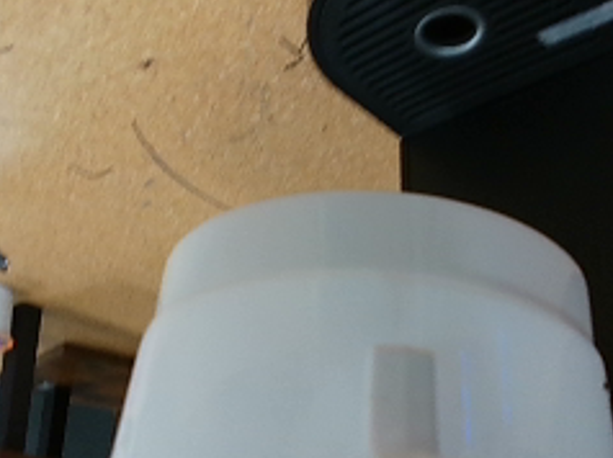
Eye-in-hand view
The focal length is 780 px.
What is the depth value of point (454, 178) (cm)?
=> Somewhere near 36 centimetres.
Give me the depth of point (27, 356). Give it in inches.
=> Close to 27 inches.
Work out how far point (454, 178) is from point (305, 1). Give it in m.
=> The distance is about 0.10 metres.
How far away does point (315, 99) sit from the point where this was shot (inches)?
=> Somewhere near 16 inches.
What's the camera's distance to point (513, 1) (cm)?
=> Somewhere near 31 centimetres.
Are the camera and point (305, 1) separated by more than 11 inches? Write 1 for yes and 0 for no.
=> 1
